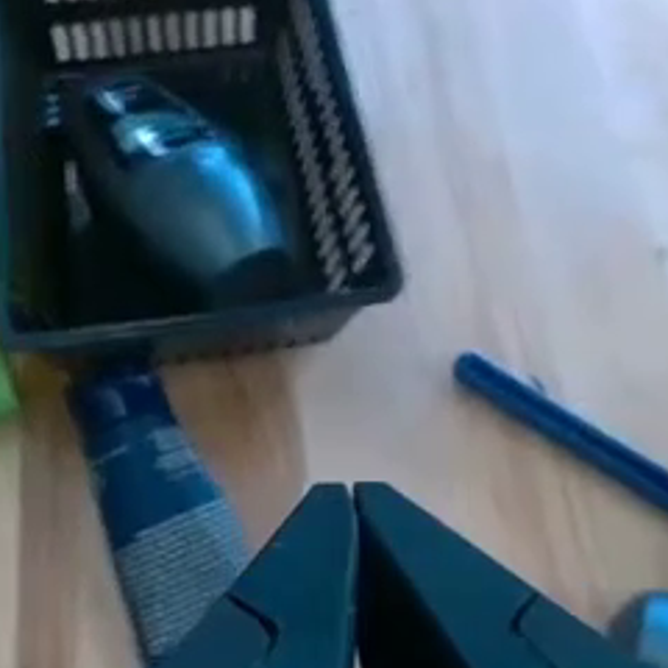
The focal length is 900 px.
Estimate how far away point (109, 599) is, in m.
0.261
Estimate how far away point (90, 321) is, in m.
0.295
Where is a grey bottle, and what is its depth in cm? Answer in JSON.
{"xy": [185, 187], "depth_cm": 27.2}
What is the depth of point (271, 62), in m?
0.341
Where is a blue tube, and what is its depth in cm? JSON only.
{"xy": [157, 507], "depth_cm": 25.1}
